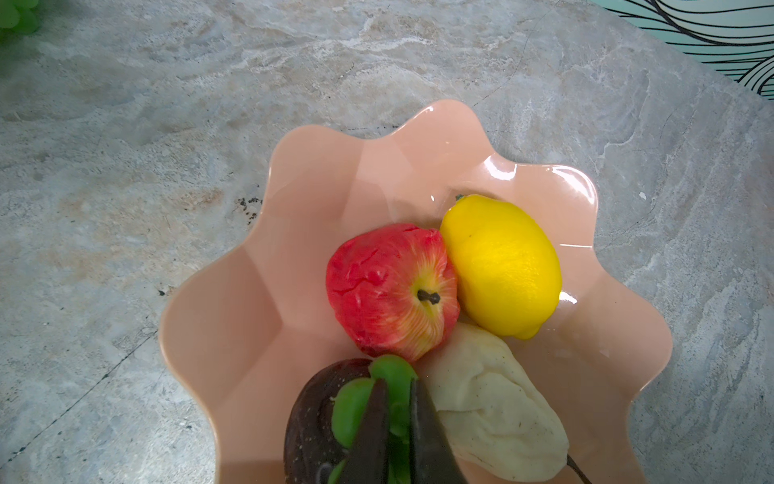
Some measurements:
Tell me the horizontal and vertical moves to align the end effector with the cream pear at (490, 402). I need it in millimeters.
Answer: right: 43 mm and down: 31 mm
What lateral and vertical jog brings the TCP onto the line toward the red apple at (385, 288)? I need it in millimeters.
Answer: left: 4 mm and up: 14 mm
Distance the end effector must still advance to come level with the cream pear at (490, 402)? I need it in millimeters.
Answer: 17 mm
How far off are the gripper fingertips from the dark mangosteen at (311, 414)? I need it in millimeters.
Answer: 35 mm
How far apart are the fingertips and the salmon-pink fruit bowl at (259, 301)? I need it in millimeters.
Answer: 87 mm
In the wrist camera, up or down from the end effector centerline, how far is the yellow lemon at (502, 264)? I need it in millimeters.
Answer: up: 9 mm
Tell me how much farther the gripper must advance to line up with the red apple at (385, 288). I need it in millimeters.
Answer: 37 mm
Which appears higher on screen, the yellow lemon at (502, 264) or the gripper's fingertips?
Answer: the yellow lemon at (502, 264)
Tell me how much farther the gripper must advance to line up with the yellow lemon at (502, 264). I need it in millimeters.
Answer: 63 mm
